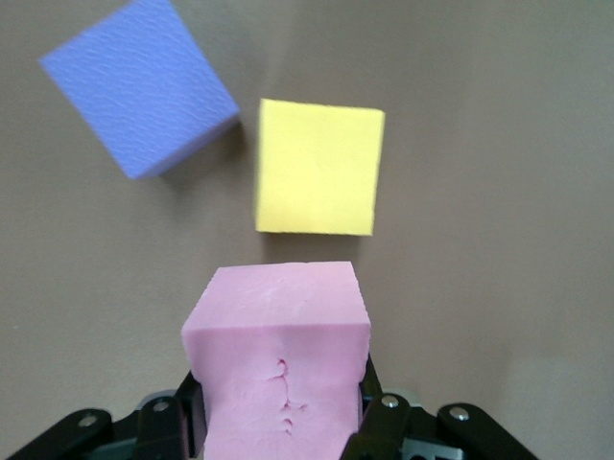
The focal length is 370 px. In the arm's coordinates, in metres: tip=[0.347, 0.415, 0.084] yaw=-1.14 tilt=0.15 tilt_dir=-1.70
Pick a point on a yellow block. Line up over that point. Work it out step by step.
Yellow block: pixel (320, 150)
Where the gripper would land: (284, 366)
Gap right in the image ~ 0.022 m
Gap up in the image ~ 0.093 m
Image right, in the arm's axes = (cos(yaw), sin(yaw)) = (cos(-1.14), sin(-1.14)) = (0.418, -0.909)
Image up, in the arm's axes = (-sin(yaw), cos(yaw)) = (0.909, 0.418)
Move = gap right * image right + gap up * image up = 0.022 * (0.418, -0.909) + 0.093 * (0.909, 0.418) = (0.094, 0.019) m
Goal = tip + move = (0.347, 0.415) + (0.094, 0.019) = (0.441, 0.434) m
Length of the move = sqrt(0.094**2 + 0.019**2) = 0.096 m
Lined up before moving (within 0.02 m)? 0.096 >= 0.02, so no
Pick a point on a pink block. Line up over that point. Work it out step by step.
Pink block: pixel (275, 334)
Where the gripper would land: (284, 366)
Gap right in the image ~ -0.004 m
Gap up in the image ~ 0.036 m
Image right, in the arm's axes = (cos(yaw), sin(yaw)) = (cos(-1.14), sin(-1.14)) = (0.418, -0.909)
Image up, in the arm's axes = (-sin(yaw), cos(yaw)) = (0.909, 0.418)
Move = gap right * image right + gap up * image up = -0.004 * (0.418, -0.909) + 0.036 * (0.909, 0.418) = (0.031, 0.019) m
Goal = tip + move = (0.347, 0.415) + (0.031, 0.019) = (0.378, 0.434) m
Length of the move = sqrt(0.031**2 + 0.019**2) = 0.036 m
Lined up before moving (within 0.02 m)? 0.036 >= 0.02, so no
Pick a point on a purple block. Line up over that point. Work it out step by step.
Purple block: pixel (135, 74)
Where the gripper would land: (284, 366)
Gap right in the image ~ -0.059 m
Gap up in the image ~ 0.127 m
Image right, in the arm's axes = (cos(yaw), sin(yaw)) = (cos(-1.14), sin(-1.14)) = (0.418, -0.909)
Image up, in the arm's axes = (-sin(yaw), cos(yaw)) = (0.909, 0.418)
Move = gap right * image right + gap up * image up = -0.059 * (0.418, -0.909) + 0.127 * (0.909, 0.418) = (0.091, 0.107) m
Goal = tip + move = (0.347, 0.415) + (0.091, 0.107) = (0.438, 0.522) m
Length of the move = sqrt(0.091**2 + 0.107**2) = 0.140 m
Lined up before moving (within 0.02 m)? 0.140 >= 0.02, so no
